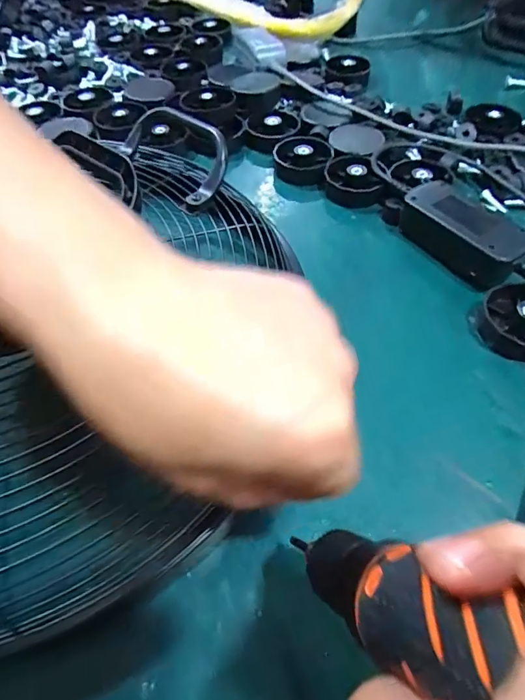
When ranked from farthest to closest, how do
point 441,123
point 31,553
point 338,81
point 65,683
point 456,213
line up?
point 338,81, point 441,123, point 456,213, point 31,553, point 65,683

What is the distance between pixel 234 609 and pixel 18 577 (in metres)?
0.132

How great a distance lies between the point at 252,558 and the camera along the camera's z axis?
250 mm

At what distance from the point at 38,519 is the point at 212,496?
0.574 feet

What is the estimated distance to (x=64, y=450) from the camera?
11.44 inches

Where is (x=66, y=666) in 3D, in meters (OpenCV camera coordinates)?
(-0.105, 0.170, 0.223)

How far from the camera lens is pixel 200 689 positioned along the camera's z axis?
0.699 ft

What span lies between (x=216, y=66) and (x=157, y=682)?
0.717 metres

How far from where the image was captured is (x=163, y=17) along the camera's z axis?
2.341ft

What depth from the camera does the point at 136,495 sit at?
28.3cm

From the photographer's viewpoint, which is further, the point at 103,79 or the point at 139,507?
the point at 103,79

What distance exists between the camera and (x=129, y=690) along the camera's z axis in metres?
0.214

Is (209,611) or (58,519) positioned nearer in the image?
(209,611)

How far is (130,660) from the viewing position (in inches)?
8.75

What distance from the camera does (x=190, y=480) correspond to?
0.144m

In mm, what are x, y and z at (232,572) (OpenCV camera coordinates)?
(-18, 132, 246)

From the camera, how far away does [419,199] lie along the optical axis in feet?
1.284

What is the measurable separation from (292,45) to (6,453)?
2.147 ft

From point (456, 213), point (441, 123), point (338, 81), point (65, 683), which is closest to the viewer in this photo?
point (65, 683)

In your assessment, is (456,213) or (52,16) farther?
(52,16)

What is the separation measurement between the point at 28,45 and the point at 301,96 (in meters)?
0.454

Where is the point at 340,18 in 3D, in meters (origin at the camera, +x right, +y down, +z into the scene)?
(0.123, -0.520, 0.650)

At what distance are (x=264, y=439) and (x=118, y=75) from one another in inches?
26.25
